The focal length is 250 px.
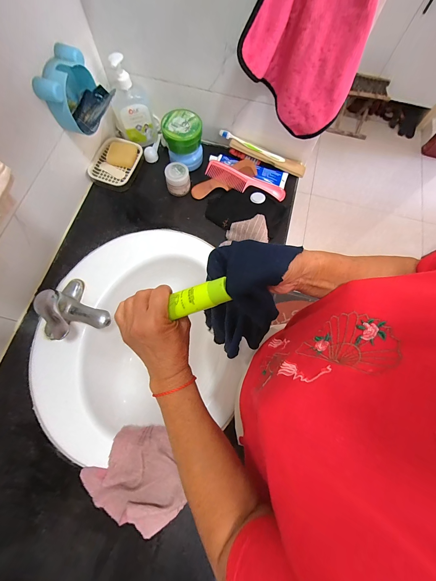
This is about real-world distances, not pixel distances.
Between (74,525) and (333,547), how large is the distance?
47.5 cm

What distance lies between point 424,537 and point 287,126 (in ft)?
2.150

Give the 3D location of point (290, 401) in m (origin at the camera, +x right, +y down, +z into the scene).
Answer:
(0.067, 0.102, 0.229)

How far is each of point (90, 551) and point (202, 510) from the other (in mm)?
312

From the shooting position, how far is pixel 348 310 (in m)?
0.255

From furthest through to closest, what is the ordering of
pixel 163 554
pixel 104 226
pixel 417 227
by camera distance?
pixel 417 227 > pixel 104 226 > pixel 163 554

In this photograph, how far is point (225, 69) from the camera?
1.708 ft

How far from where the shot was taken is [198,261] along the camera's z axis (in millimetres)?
576

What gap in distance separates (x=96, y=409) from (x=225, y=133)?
697 millimetres

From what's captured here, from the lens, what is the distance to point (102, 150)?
63.2cm

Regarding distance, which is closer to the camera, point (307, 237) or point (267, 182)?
point (267, 182)

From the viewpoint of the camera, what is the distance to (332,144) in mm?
1742

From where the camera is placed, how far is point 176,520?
1.412ft

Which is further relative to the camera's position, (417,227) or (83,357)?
(417,227)

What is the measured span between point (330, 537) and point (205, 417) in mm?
166

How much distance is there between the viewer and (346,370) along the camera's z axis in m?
0.207

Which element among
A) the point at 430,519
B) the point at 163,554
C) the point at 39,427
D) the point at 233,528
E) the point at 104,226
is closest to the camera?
the point at 430,519

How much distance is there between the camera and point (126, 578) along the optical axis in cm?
40.2

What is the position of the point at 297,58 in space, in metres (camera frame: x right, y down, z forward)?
(0.141, -0.412, 0.440)

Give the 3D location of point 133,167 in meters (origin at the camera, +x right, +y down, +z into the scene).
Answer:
(-0.221, -0.321, 0.645)

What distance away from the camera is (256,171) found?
636 millimetres

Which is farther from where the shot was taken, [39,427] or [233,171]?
[233,171]

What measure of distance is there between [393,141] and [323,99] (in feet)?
6.229
